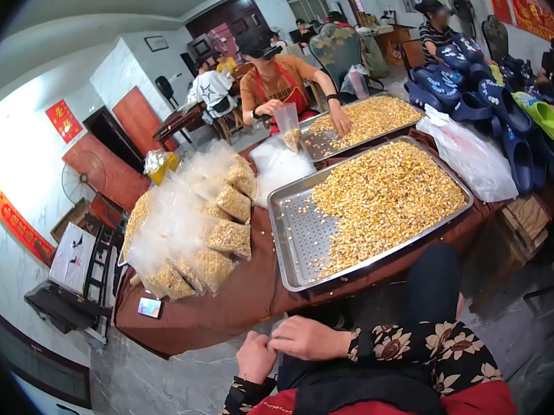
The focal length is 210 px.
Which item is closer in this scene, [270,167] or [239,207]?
[239,207]

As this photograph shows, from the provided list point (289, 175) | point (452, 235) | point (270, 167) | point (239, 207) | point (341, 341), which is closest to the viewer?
point (341, 341)

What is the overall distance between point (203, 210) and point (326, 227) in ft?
1.518

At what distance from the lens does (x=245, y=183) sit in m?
0.827

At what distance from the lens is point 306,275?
1.826 ft

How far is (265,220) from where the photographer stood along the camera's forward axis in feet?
2.467

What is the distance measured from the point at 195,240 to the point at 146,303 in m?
0.412

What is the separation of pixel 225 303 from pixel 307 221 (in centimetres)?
37.1

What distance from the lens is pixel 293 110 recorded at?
870 mm

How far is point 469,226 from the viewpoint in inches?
16.57

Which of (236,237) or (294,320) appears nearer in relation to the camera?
(294,320)

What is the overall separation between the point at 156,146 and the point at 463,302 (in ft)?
19.300

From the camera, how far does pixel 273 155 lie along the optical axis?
3.347 ft

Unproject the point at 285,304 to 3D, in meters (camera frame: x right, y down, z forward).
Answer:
(0.020, 0.258, 0.526)

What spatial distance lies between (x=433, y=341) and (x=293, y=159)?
836mm

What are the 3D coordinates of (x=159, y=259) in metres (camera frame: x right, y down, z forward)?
(-0.436, 0.197, 0.688)

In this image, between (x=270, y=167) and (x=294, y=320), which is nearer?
(x=294, y=320)

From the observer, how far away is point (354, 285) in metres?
0.489

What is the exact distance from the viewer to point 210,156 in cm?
90.0

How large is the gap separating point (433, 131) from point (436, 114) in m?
0.133

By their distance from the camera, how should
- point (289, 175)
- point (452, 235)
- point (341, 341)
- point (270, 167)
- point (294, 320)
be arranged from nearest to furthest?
1. point (341, 341)
2. point (294, 320)
3. point (452, 235)
4. point (289, 175)
5. point (270, 167)

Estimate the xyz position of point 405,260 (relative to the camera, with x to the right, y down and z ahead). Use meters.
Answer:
(0.307, 0.132, 0.434)

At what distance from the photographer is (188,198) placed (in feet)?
2.646
